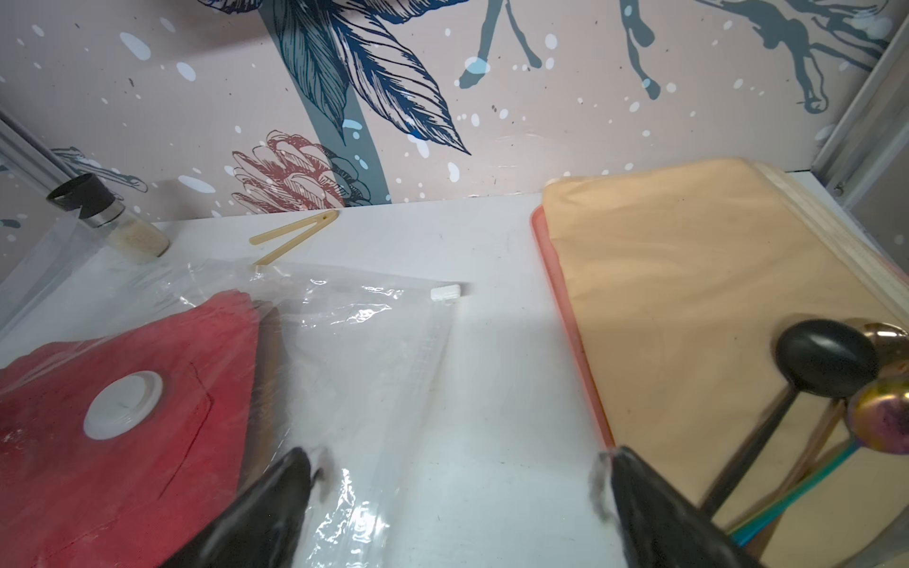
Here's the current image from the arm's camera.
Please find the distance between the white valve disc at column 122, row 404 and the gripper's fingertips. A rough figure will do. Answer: Something like 0.32m.
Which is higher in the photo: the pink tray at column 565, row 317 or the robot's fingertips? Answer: The pink tray at column 565, row 317 is higher in the photo.
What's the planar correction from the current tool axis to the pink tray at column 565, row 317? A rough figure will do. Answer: The alignment correction needed for the pink tray at column 565, row 317 in the tool frame is 0.10m to the right and 0.08m down.
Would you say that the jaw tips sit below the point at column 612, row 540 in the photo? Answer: No.
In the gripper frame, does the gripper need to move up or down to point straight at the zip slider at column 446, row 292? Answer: In the gripper frame, pointing straight at the zip slider at column 446, row 292 requires the gripper to move down.
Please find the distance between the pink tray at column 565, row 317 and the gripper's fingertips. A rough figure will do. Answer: Something like 0.24m.
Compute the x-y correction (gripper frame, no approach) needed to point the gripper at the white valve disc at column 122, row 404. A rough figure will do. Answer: The gripper should go 0.27m to the left and 0.11m down.
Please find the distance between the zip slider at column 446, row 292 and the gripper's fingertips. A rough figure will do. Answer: Something like 0.27m.
